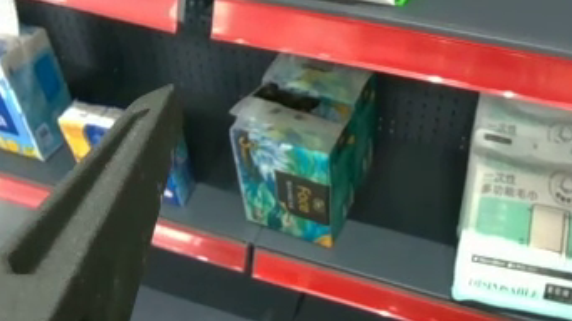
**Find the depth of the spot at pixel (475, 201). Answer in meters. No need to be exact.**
The spot at pixel (475, 201) sits about 0.69m away.

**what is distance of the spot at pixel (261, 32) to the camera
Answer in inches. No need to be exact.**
Maybe 19in.

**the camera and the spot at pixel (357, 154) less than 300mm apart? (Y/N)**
N

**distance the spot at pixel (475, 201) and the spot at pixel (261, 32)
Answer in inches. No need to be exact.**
My estimate is 15in.

